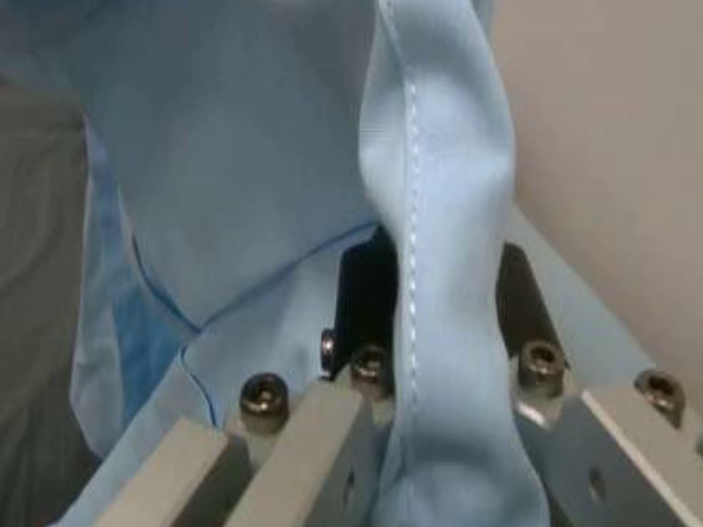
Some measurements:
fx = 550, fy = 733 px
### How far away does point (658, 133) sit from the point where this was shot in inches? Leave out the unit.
20.7

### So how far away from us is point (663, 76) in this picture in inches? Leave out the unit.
19.9

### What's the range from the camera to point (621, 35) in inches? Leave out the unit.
20.4

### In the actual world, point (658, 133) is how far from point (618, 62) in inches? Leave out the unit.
2.6

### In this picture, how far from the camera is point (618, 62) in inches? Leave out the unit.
20.8

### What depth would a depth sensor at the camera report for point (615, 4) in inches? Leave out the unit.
20.3

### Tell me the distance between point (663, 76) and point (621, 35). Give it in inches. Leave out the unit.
1.9

